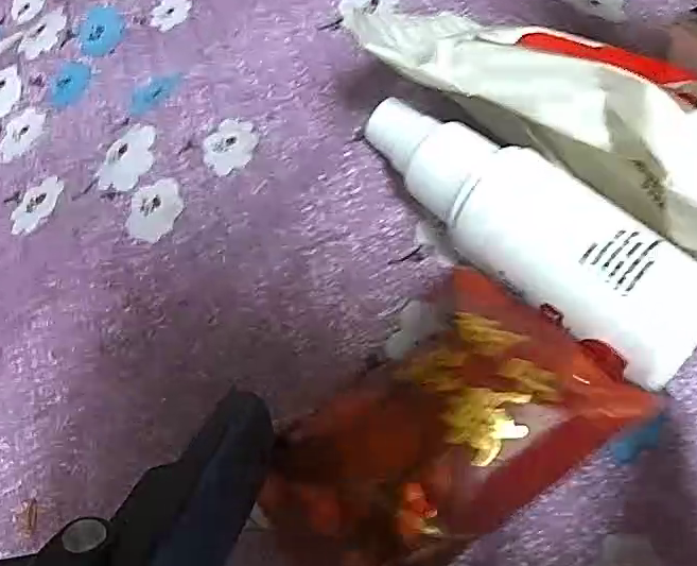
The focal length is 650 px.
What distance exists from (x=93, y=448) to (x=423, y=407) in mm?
84

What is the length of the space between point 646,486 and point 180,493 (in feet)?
0.306

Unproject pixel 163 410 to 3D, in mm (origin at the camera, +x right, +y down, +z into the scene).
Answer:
(-44, 30, 148)

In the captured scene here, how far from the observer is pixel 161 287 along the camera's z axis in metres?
0.165

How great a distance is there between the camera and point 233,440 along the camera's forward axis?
105 millimetres

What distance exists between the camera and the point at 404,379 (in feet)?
0.386

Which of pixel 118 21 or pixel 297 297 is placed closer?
pixel 297 297

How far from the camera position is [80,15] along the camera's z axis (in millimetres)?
238

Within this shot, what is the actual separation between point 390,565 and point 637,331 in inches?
2.56

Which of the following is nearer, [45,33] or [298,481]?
[298,481]

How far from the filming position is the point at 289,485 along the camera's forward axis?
117mm

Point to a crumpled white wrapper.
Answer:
(610, 119)

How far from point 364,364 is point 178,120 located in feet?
0.335

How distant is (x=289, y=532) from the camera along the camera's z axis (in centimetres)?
11.8

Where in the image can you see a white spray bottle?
[547,236]

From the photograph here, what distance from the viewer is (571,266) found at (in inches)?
5.03

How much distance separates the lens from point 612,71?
0.441ft

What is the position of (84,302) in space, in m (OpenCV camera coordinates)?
(-0.072, 0.006, 0.167)

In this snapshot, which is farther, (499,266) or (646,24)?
(646,24)

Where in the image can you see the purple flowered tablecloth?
[103, 323]
